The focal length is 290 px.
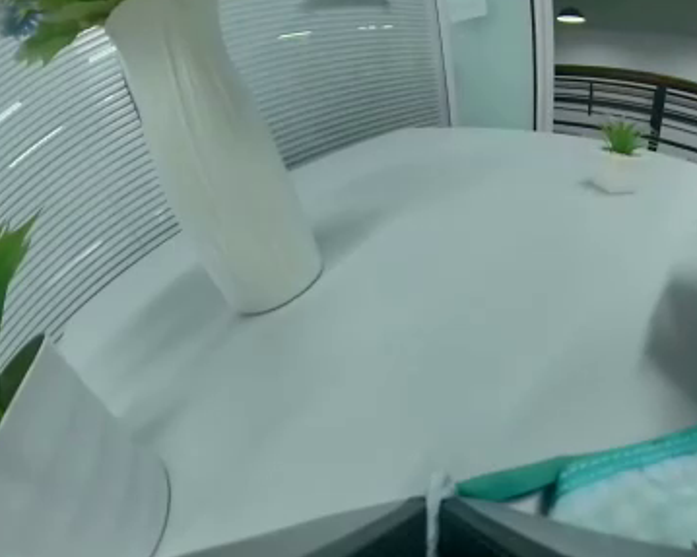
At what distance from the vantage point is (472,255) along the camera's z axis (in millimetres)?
219

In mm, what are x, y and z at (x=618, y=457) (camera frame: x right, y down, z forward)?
(88, 57, 58)

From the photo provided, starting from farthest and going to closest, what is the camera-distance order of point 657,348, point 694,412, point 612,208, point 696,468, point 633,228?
point 612,208 → point 633,228 → point 657,348 → point 694,412 → point 696,468

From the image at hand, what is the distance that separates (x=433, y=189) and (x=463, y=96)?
153.9 cm

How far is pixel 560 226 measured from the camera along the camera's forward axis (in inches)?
8.68

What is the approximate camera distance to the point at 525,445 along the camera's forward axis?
3.56 inches

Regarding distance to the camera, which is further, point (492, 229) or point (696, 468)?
point (492, 229)

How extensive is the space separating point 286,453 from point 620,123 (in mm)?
434

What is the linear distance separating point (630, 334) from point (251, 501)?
21.7 cm

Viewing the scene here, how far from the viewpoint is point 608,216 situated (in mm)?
215

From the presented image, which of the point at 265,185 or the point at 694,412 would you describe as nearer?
the point at 694,412

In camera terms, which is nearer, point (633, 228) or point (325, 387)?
point (325, 387)

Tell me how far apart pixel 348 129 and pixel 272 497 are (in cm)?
110.7

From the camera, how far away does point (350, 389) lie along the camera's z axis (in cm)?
15.0

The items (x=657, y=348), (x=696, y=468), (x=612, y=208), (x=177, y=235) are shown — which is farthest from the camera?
(x=177, y=235)

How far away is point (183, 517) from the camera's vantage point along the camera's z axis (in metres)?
0.118

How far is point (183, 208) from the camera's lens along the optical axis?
0.209 m

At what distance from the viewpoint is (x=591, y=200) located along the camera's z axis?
248 mm

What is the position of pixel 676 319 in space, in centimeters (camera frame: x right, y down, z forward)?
(19.0, 1.1, 10.4)

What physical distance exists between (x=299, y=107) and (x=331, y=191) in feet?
1.973

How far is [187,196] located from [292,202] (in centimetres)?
7.5

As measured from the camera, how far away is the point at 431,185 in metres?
0.383

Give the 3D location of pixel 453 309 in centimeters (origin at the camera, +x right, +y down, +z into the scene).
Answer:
(6.4, 1.8, 17.4)
